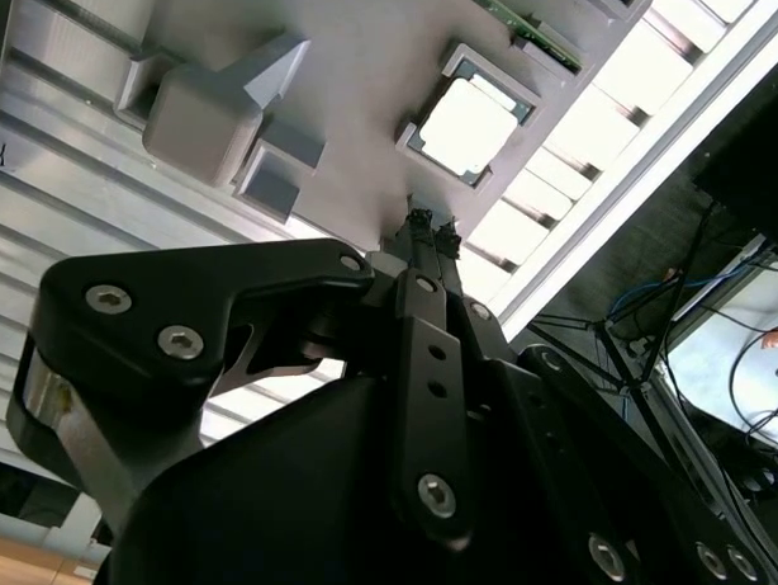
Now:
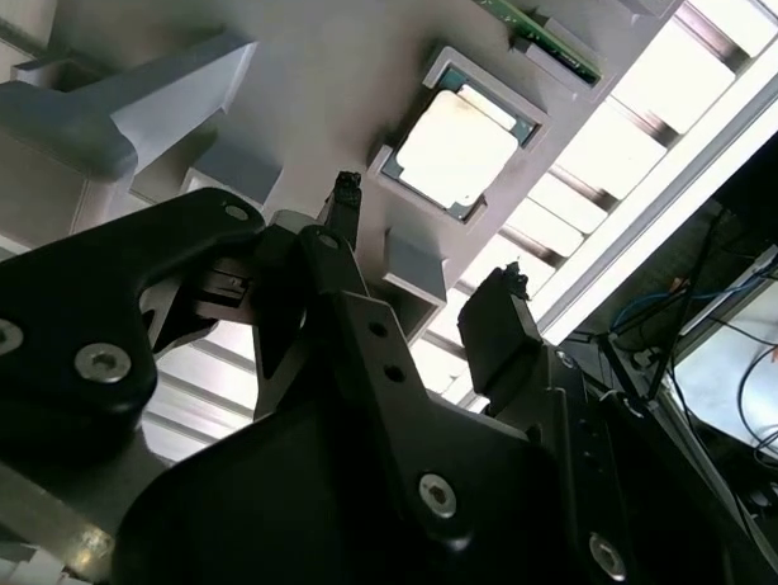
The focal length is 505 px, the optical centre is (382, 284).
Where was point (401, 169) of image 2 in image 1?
[423, 143]
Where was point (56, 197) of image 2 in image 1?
[216, 138]
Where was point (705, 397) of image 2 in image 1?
[697, 383]
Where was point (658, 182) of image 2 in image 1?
[633, 155]
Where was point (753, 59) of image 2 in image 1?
[706, 54]
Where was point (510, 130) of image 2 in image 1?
[511, 110]
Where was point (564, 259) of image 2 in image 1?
[556, 222]
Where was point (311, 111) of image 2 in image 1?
[350, 95]
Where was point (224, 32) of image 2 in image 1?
[285, 32]
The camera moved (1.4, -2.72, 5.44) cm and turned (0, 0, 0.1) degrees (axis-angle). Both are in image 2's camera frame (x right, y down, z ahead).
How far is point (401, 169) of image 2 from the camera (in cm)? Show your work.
Same point in image 1: (423, 143)
Lens distortion: small
With the camera's turn undone = (423, 143) rotated by (0, 0, -0.1) degrees = (423, 143)
Shift in y = 143 - 169 = -26 px
Pixels from centre = 143 - 284 = -141 px
Depth = (focal length · move down - pixels from centre · move ahead) / shift = (505 · (-2.72) - (-141) · 5.44) / (-26) = (-1373.6 - (-767.04)) / (-26) = -606.56 / (-26) = 23.3 cm
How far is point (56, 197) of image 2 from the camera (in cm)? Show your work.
Same point in image 1: (216, 138)
Lens distortion: small
With the camera's turn undone = (216, 138) rotated by (0, 0, -0.1) degrees = (216, 138)
Shift in x = 216 - 56 = 160 px
Pixels from centre = 216 - 382 = -166 px
Depth = (focal length · move right - pixels from centre · move ahead) / shift = (505 · 1.4 - (-166) · 5.44) / 160 = (707 - (-903.04)) / 160 = 1610.04 / 160 = 10.1 cm
